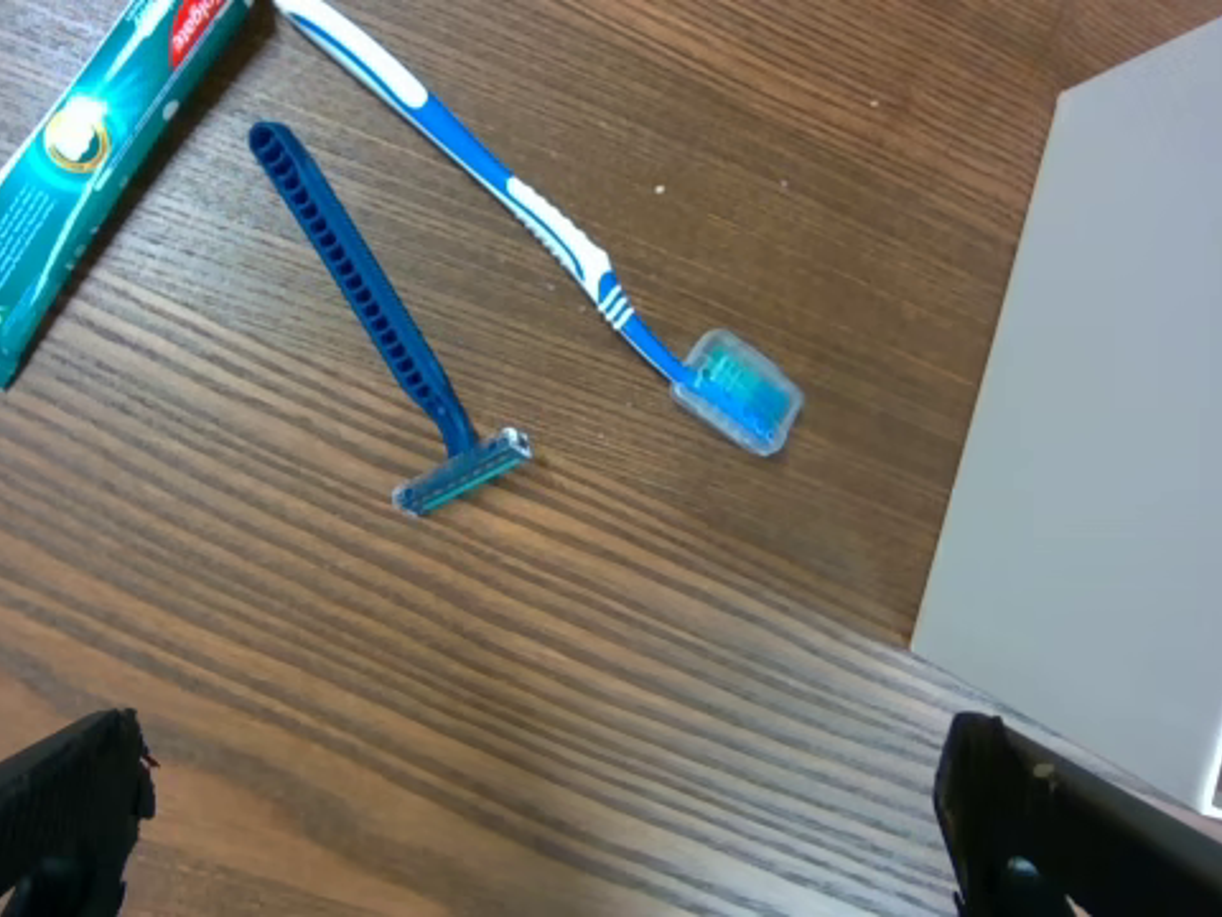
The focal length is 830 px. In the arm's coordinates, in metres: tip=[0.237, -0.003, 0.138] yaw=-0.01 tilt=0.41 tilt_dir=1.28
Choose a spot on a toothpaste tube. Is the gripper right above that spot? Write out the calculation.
Toothpaste tube: pixel (75, 179)
Going straight down, the gripper lands at: (481, 540)
Gap right in the image ≈ -0.106 m
Gap up in the image ≈ 0.097 m
Image right, in the arm's axes = (cos(yaw), sin(yaw)) = (cos(-0.01), sin(-0.01)) = (1.000, -0.010)
Image up, in the arm's axes = (-sin(yaw), cos(yaw)) = (0.010, 1.000)
Move = gap right × image right + gap up × image up = -0.106 × (1.000, -0.010) + 0.097 × (0.010, 1.000) = (-0.105, 0.098) m
Goal = tip + move = (0.237, -0.003) + (-0.105, 0.098) = (0.132, 0.095) m
Length of the move = √((-0.105)² + 0.098²) = 0.144 m
Lined up (within 0.02 m)? 0.144 ≥ 0.02, so no
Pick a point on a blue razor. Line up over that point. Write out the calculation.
Blue razor: pixel (370, 317)
Going straight down, the gripper lands at: (481, 540)
Gap right in the image ≈ -0.032 m
Gap up in the image ≈ 0.064 m
Image right, in the arm's axes = (cos(yaw), sin(yaw)) = (cos(-0.01), sin(-0.01)) = (1.000, -0.010)
Image up, in the arm's axes = (-sin(yaw), cos(yaw)) = (0.010, 1.000)
Move = gap right × image right + gap up × image up = -0.032 × (1.000, -0.010) + 0.064 × (0.010, 1.000) = (-0.031, 0.064) m
Goal = tip + move = (0.237, -0.003) + (-0.031, 0.064) = (0.206, 0.061) m
Length of the move = √((-0.031)² + 0.064²) = 0.071 m
Lined up before the move (within 0.02 m)? 0.071 ≥ 0.02, so no
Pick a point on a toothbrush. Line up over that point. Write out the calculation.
Toothbrush: pixel (571, 255)
Going straight down, the gripper lands at: (481, 540)
Gap right in the image ≈ 0.024 m
Gap up in the image ≈ 0.082 m
Image right, in the arm's axes = (cos(yaw), sin(yaw)) = (cos(-0.01), sin(-0.01)) = (1.000, -0.010)
Image up, in the arm's axes = (-sin(yaw), cos(yaw)) = (0.010, 1.000)
Move = gap right × image right + gap up × image up = 0.024 × (1.000, -0.010) + 0.082 × (0.010, 1.000) = (0.025, 0.082) m
Goal = tip + move = (0.237, -0.003) + (0.025, 0.082) = (0.262, 0.079) m
Length of the move = √(0.025² + 0.082²) = 0.086 m
Lined up before the move (within 0.02 m)? 0.086 ≥ 0.02, so no
